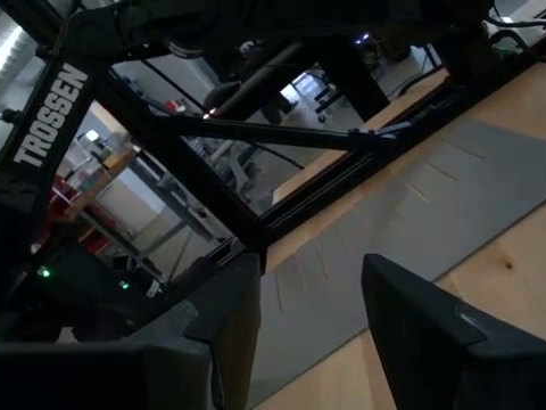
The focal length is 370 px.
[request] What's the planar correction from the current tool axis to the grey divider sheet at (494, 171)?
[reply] It's 18.3 centimeters to the right and 3.1 centimeters down.
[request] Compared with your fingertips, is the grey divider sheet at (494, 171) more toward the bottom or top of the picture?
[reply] The grey divider sheet at (494, 171) is closer to the top edge than the fingertips.
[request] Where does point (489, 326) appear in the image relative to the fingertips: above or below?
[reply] In the image, point (489, 326) is below the fingertips.
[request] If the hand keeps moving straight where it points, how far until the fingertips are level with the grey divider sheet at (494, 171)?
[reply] 22.9 centimeters in the pointing direction.
